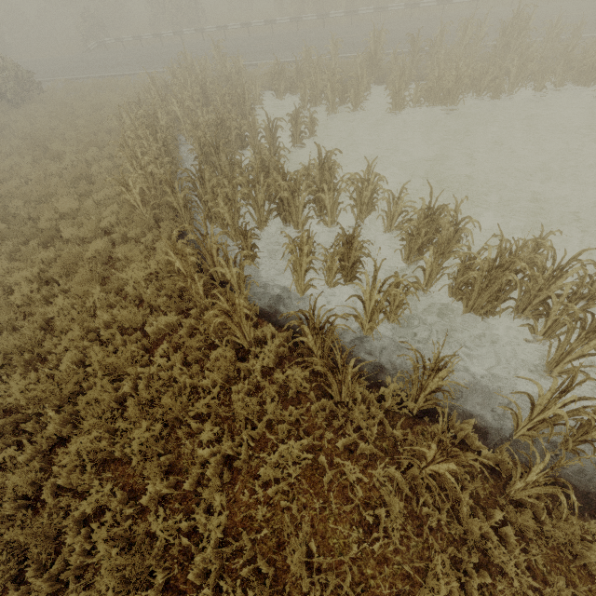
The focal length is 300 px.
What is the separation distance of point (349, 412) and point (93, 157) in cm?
1357

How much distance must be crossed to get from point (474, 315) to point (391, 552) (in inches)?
165

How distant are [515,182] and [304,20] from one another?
24.1 metres

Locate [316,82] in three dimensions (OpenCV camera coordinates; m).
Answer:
(0.78, -9.26, 12.80)

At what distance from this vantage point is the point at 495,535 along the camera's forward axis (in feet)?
12.3

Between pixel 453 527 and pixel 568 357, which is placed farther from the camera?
pixel 568 357

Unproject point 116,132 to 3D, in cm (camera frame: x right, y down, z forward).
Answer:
(-793, -723, 1304)

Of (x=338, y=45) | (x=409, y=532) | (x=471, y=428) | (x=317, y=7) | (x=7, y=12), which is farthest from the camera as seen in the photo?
(x=7, y=12)

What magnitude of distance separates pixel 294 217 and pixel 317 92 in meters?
8.74

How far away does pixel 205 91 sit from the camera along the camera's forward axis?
12.7m

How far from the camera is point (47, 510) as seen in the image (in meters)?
3.96

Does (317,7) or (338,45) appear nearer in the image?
(338,45)

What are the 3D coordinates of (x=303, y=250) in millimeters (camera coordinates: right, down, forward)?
(100, -922, 5840)

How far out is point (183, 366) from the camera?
5.77m

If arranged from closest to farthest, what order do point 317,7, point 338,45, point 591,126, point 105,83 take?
point 591,126, point 338,45, point 105,83, point 317,7

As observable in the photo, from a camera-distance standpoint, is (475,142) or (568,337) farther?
(475,142)

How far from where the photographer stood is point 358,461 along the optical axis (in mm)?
4438

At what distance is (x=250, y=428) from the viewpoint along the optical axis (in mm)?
4914

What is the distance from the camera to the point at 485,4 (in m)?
20.8

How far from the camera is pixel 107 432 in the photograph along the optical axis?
5.03m

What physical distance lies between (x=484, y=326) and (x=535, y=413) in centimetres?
226

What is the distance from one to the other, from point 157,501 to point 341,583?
9.12 ft
